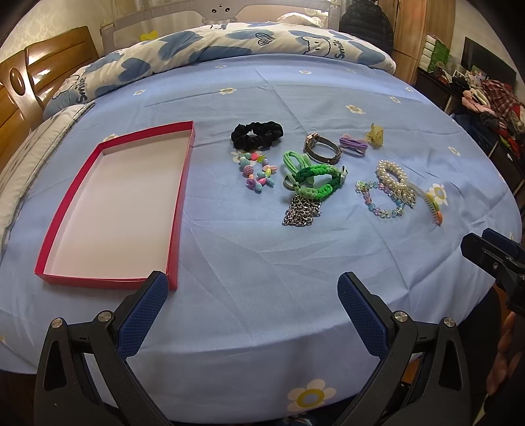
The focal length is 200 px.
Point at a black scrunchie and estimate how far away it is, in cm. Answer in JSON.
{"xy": [268, 132], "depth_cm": 29.8}
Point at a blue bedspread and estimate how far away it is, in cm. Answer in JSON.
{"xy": [254, 330], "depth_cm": 14.6}
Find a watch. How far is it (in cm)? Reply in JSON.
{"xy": [314, 138], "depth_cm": 29.7}
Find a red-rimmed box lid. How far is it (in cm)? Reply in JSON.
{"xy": [114, 229], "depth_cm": 21.0}
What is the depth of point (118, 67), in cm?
54.6
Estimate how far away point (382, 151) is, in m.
0.306
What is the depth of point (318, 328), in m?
0.144
